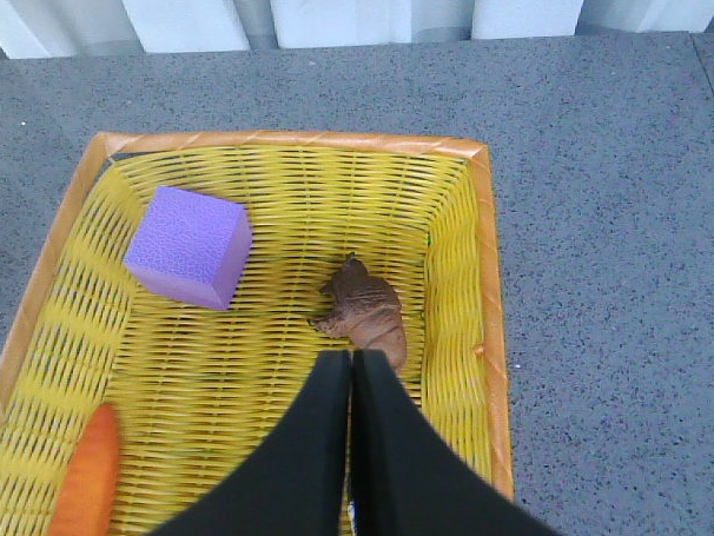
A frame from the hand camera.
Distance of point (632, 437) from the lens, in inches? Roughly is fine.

15 inches

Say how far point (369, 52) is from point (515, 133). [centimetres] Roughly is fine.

16 centimetres

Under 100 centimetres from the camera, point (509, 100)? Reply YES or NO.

YES

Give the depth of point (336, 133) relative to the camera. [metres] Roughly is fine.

0.42 metres

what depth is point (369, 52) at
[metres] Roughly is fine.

0.54 metres

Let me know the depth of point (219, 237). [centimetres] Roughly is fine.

38 centimetres

